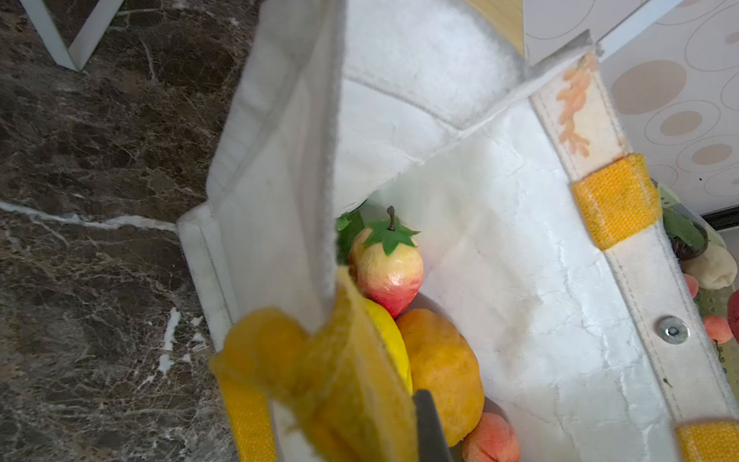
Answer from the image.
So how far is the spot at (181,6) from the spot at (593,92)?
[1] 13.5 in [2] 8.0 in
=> [1] 13.5 in
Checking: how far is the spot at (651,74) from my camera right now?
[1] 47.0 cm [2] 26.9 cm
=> [1] 47.0 cm
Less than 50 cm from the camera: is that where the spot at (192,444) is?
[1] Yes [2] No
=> [1] Yes
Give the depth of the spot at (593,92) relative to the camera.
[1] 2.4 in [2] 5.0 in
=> [2] 5.0 in
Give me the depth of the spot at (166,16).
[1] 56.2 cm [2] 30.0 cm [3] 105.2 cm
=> [2] 30.0 cm
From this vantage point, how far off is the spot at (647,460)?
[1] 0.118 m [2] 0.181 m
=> [2] 0.181 m
